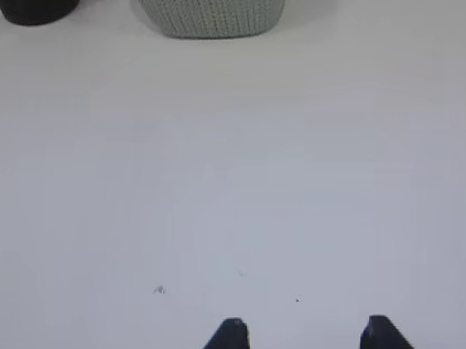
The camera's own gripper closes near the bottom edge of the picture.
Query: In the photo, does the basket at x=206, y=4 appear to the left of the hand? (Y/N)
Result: Y
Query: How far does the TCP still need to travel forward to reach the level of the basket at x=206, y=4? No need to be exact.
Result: Looks like 42cm.
